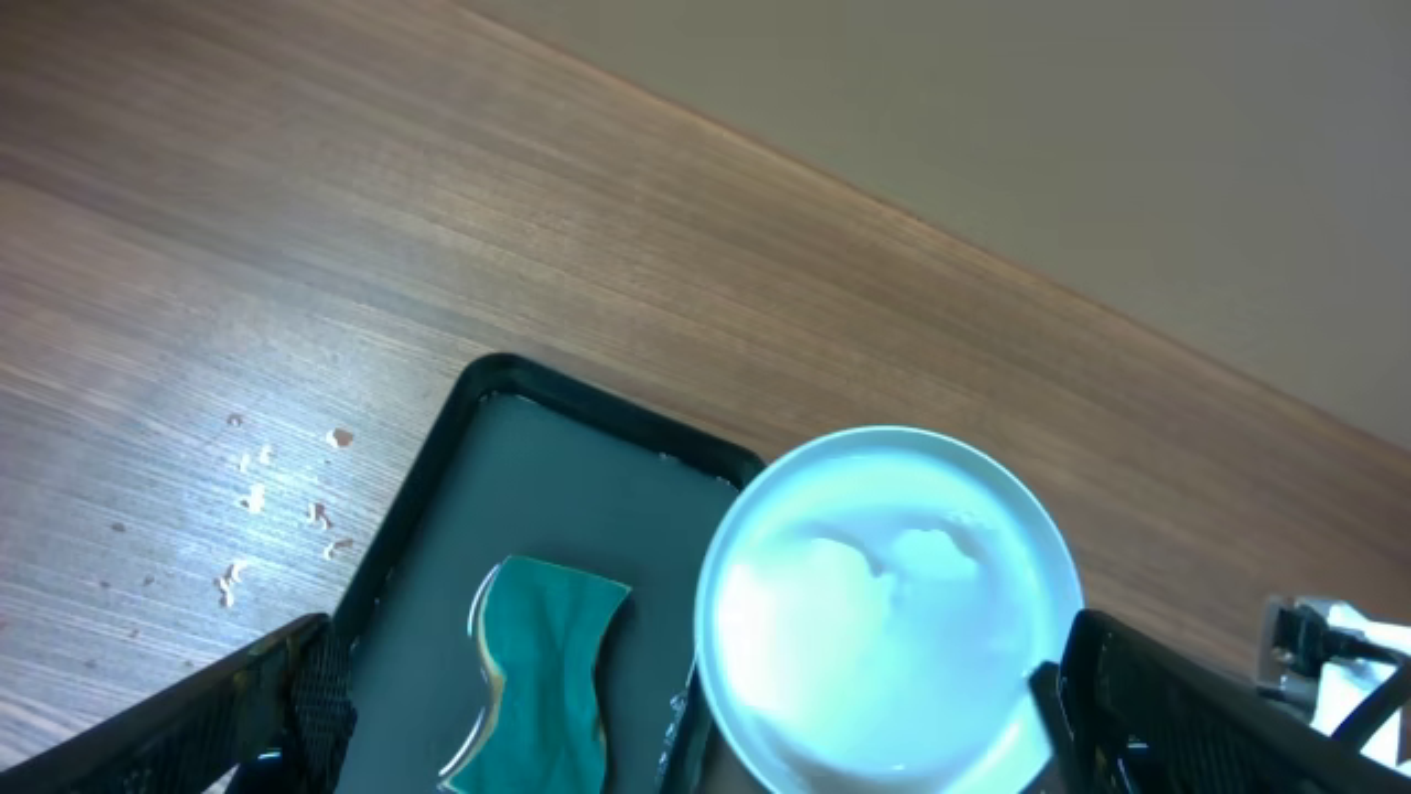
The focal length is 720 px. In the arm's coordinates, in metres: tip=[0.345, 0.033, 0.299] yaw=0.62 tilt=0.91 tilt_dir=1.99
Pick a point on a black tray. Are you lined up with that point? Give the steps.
Black tray: pixel (561, 477)
Spot straight below the gripper: (554, 704)
Offset right in the image ≈ -0.006 m
Offset up in the image ≈ 0.122 m
Image right, in the arm's axes = (cos(yaw), sin(yaw)) = (cos(0.62), sin(0.62)) = (0.814, 0.581)
Image up, in the arm's axes = (-sin(yaw), cos(yaw)) = (-0.581, 0.814)
Move = offset right × image right + offset up × image up = -0.006 × (0.814, 0.581) + 0.122 × (-0.581, 0.814) = (-0.076, 0.096) m
New position = tip + move = (0.345, 0.033) + (-0.076, 0.096) = (0.269, 0.129) m
Distance to move = √((-0.076)² + 0.096²) = 0.122 m
Lined up (within 0.02 m)? 0.122 ≥ 0.02, so no
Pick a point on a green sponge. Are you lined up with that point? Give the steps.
Green sponge: pixel (545, 605)
Spot straight below the gripper: (554, 704)
Offset right in the image ≈ -0.008 m
Offset up in the image ≈ 0.047 m
Image right, in the arm's axes = (cos(yaw), sin(yaw)) = (cos(0.62), sin(0.62)) = (0.814, 0.581)
Image up, in the arm's axes = (-sin(yaw), cos(yaw)) = (-0.581, 0.814)
Move = offset right × image right + offset up × image up = -0.008 × (0.814, 0.581) + 0.047 × (-0.581, 0.814) = (-0.034, 0.034) m
New position = tip + move = (0.345, 0.033) + (-0.034, 0.034) = (0.311, 0.067) m
Distance to move = √((-0.034)² + 0.034²) = 0.048 m
Lined up (within 0.02 m)? 0.048 ≥ 0.02, so no
